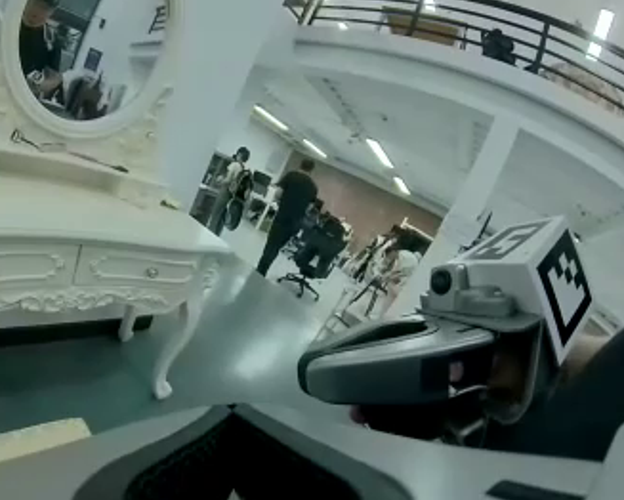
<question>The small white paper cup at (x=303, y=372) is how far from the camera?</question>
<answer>The camera can't see the small white paper cup from here.</answer>
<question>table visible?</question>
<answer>Yes</answer>
